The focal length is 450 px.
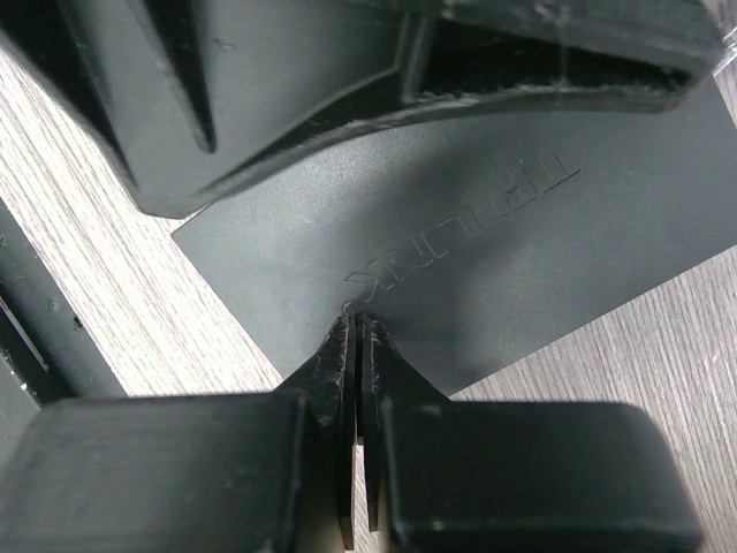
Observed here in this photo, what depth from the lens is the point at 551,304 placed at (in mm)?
154

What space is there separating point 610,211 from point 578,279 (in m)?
0.024

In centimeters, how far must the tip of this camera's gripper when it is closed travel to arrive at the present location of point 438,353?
2.9

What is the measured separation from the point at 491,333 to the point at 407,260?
0.039 m

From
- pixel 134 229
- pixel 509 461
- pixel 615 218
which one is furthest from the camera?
pixel 134 229

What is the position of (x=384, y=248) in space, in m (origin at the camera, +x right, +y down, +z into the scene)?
(0.005, -0.009, 0.149)

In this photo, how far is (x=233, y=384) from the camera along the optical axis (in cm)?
19.3

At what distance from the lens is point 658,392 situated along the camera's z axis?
0.177 metres

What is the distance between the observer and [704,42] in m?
0.057

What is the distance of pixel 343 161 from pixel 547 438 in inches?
4.83

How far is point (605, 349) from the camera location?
0.174 m

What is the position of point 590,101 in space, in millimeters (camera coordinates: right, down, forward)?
(33, -26, 67)

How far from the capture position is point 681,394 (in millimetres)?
176

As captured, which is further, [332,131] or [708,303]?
[708,303]

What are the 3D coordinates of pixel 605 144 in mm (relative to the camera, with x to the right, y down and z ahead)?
(73, -41, 138)

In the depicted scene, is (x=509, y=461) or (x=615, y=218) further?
(x=615, y=218)

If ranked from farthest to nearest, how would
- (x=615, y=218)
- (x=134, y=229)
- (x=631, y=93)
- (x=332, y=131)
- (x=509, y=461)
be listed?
(x=134, y=229)
(x=615, y=218)
(x=332, y=131)
(x=631, y=93)
(x=509, y=461)

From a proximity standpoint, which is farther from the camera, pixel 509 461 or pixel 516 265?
pixel 516 265

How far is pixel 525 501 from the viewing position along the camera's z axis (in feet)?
0.099

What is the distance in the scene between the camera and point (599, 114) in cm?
13.6

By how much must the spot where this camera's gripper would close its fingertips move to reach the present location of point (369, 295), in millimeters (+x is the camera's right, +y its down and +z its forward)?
(2, -11, 4)

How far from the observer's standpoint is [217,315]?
184 mm

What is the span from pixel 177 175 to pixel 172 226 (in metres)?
0.069

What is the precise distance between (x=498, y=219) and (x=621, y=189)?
0.040m

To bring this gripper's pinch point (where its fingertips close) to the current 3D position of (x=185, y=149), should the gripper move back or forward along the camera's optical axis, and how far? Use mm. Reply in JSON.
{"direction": "back", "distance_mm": 48}

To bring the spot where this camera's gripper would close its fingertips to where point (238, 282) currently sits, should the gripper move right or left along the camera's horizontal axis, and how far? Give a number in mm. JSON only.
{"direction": "left", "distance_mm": 43}
